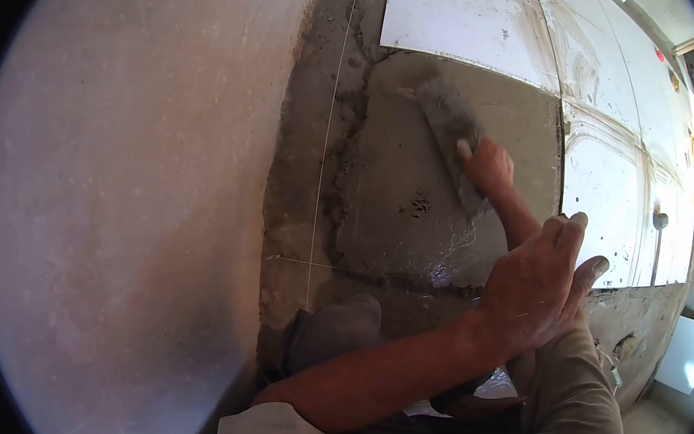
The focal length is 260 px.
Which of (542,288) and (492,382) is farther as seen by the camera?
(492,382)

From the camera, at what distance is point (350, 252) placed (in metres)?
0.517

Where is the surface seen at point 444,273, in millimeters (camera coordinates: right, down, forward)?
(202, 118, 496)

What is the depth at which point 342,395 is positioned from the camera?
16.8 cm

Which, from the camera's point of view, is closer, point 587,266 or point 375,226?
point 587,266

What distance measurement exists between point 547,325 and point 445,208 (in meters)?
0.375

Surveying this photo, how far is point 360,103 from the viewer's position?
0.534 m

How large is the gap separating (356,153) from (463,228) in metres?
0.267

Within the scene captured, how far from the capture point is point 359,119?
0.531 m

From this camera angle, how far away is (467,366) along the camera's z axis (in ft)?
0.501

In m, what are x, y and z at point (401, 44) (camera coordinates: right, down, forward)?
(0.119, -0.394, 0.477)

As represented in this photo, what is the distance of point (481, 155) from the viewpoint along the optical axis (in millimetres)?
362

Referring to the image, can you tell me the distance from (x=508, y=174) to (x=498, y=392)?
66.5cm

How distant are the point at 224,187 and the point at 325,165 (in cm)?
24.3

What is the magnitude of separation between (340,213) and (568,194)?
1.865ft

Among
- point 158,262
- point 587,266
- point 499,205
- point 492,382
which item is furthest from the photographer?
point 492,382

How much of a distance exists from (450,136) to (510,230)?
8.79 inches

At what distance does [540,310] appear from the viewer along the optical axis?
0.138 m

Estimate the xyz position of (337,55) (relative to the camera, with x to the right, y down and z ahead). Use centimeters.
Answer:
(-2.8, -39.5, 53.8)

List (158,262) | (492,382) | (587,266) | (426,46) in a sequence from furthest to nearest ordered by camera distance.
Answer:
1. (492,382)
2. (426,46)
3. (158,262)
4. (587,266)

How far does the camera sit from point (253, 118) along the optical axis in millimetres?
403

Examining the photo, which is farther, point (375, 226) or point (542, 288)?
point (375, 226)

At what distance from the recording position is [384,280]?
0.524 meters
